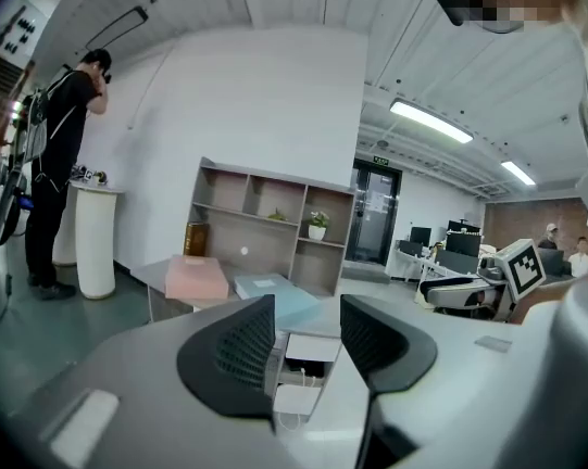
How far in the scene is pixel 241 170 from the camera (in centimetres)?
80.4

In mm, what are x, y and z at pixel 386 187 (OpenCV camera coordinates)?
(2174, -1092, 3408)

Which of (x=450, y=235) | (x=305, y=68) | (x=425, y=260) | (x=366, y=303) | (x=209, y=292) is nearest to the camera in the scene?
(x=366, y=303)

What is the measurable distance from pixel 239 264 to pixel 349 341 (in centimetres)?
98.7

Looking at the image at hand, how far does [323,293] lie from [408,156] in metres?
3.838

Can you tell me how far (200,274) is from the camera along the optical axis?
656 millimetres

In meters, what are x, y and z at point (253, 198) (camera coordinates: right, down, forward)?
(-0.240, -0.214, 0.944)

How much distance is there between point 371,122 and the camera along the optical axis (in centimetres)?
216.1

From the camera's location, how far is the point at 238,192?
0.949 metres

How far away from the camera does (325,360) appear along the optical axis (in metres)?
0.571

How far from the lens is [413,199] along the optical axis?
10.913 feet

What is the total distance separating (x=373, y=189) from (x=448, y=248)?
2065 millimetres

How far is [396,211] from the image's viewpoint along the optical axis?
11.147 feet

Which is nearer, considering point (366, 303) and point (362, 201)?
point (366, 303)

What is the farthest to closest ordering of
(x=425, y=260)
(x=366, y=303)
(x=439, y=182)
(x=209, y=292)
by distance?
1. (x=439, y=182)
2. (x=425, y=260)
3. (x=209, y=292)
4. (x=366, y=303)

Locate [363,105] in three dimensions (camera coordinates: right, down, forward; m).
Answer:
(1.000, -1.872, 1.843)

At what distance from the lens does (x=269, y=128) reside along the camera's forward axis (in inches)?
35.56

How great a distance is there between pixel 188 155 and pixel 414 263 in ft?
15.305

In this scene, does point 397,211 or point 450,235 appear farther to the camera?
point 397,211

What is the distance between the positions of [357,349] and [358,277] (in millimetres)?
3580

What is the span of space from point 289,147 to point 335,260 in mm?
737

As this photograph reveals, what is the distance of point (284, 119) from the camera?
0.892m

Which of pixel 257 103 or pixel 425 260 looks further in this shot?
pixel 425 260
